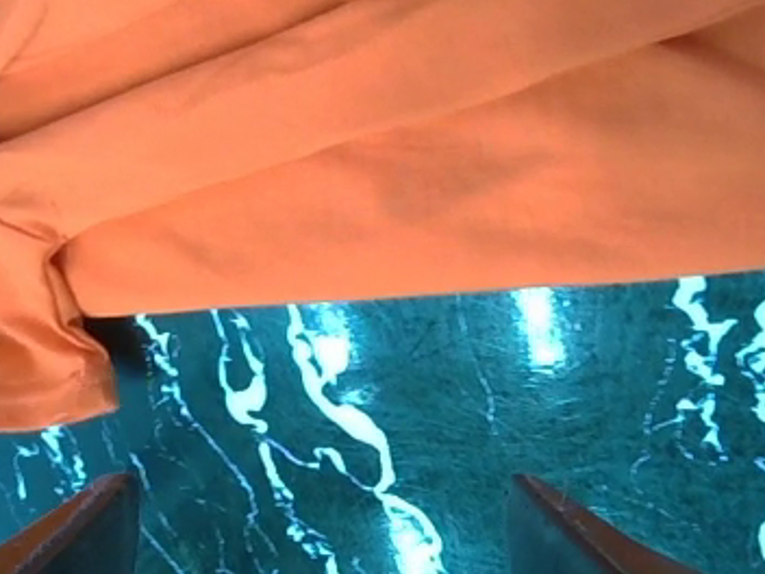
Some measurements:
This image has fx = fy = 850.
**Question:** Where does the orange cloth at (3, 96) sit laterally compared with the fingertips? Spell it out.
**Answer:** left by one hundred six millimetres

**Question:** If the hand keeps moving straight where it points, how far until the fingertips are level with the orange cloth at (3, 96)? Spell it out.
**Answer:** one hundred seventy-two millimetres

